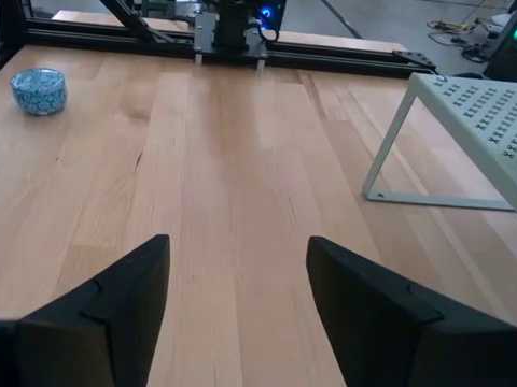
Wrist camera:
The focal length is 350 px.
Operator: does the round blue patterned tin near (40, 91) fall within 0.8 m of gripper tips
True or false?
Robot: True.
